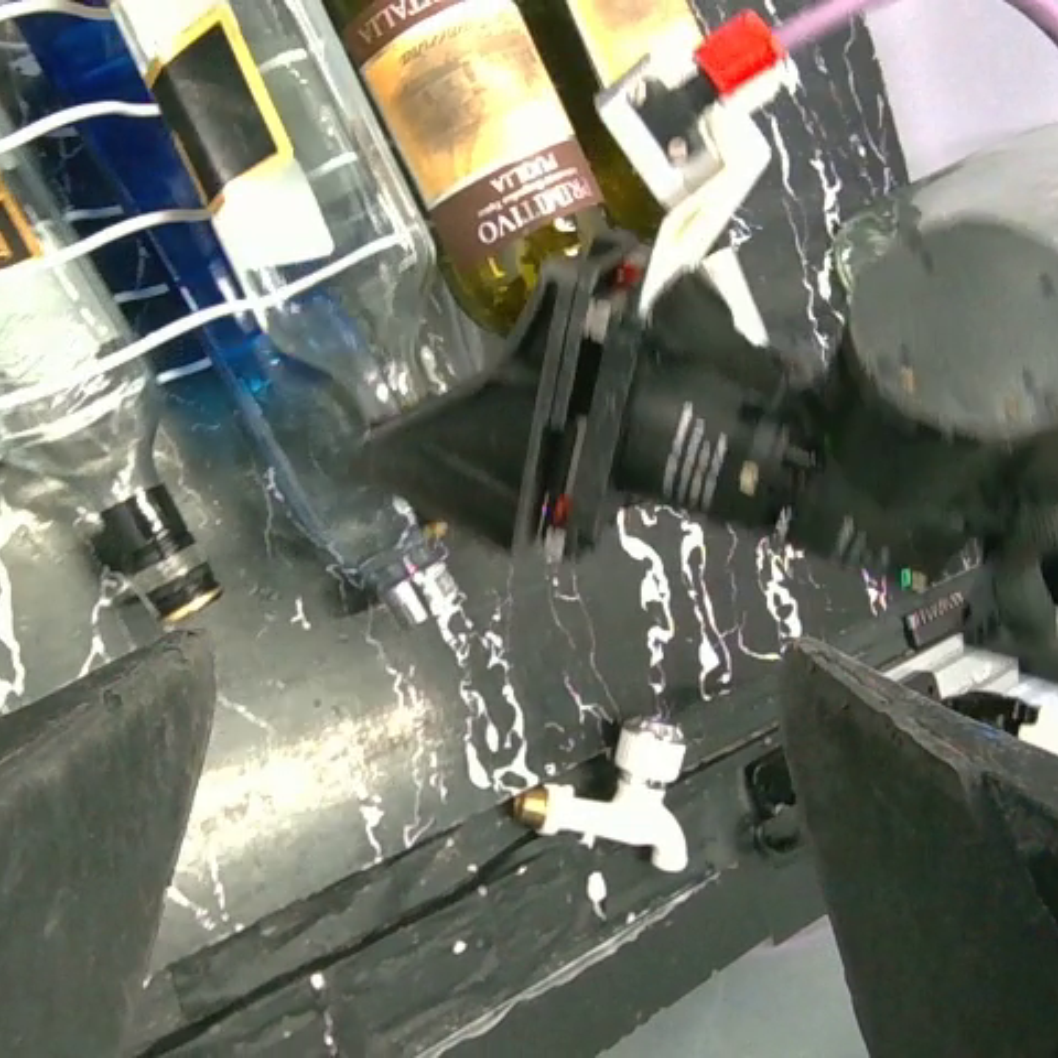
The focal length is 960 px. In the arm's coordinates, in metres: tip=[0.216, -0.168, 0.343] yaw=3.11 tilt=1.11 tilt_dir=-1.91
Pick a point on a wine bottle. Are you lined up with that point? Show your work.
Wine bottle: pixel (457, 78)
Spot straight below the gripper: (112, 667)
Gap right in the picture ≈ 0.078 m
Gap up in the picture ≈ 0.218 m
Picture right, in the arm's axes = (cos(yaw), sin(yaw)) = (cos(3.11), sin(3.11)) = (-1.000, 0.032)
Picture up, in the arm's axes = (-sin(yaw), cos(yaw)) = (-0.032, -1.000)
Move = gap right × picture right + gap up × picture up = 0.078 × (-1.000, 0.032) + 0.218 × (-0.032, -1.000) = (-0.085, -0.216) m
New position = tip + move = (0.216, -0.168) + (-0.085, -0.216) = (0.131, -0.384) m
Length of the move = √((-0.085)² + (-0.216)²) = 0.232 m
Lined up (within 0.02 m)? 0.232 ≥ 0.02, so no
